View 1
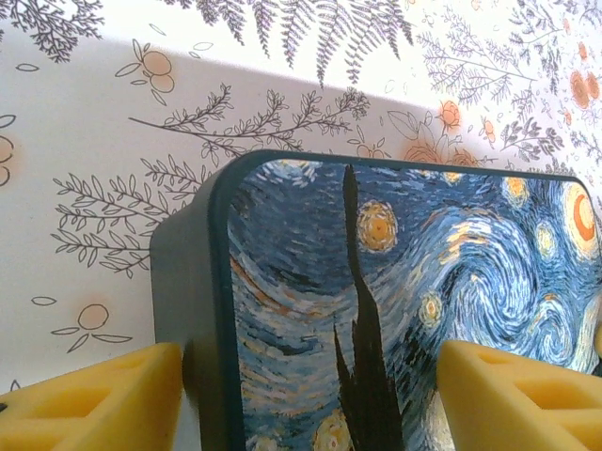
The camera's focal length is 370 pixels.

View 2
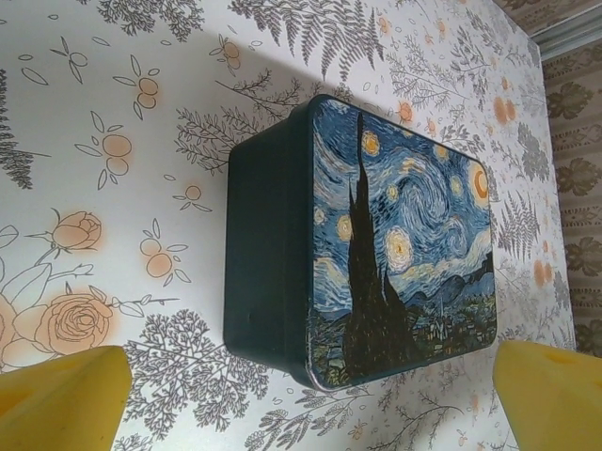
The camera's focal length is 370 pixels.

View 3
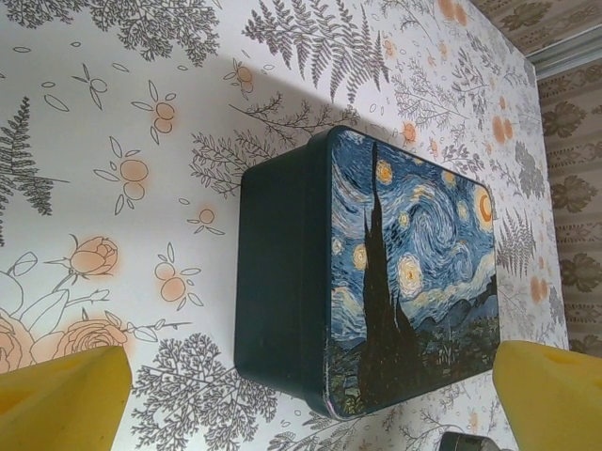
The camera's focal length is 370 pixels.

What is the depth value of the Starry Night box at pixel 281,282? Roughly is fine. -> 17 centimeters
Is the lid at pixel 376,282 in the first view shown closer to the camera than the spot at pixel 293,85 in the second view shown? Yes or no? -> yes
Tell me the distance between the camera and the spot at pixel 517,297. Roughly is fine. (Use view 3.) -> 48 centimeters
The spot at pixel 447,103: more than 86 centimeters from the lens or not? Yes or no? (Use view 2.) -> no
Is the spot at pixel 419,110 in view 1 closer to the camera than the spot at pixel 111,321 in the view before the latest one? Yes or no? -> no
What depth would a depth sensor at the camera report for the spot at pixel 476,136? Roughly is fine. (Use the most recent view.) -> 45 centimeters
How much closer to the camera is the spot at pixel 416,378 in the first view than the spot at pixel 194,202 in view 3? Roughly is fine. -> 11 centimeters
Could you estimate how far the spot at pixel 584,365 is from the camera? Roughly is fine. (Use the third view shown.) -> 7 centimeters
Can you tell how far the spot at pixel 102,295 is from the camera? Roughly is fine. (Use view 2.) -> 16 centimeters
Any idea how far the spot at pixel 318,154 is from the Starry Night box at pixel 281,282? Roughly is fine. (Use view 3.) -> 6 centimeters
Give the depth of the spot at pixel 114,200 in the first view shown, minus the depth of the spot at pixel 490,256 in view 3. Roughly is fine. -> -13 centimeters
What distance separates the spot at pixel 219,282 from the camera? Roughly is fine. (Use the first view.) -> 7 centimeters
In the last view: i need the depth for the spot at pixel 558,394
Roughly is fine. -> 7 centimeters
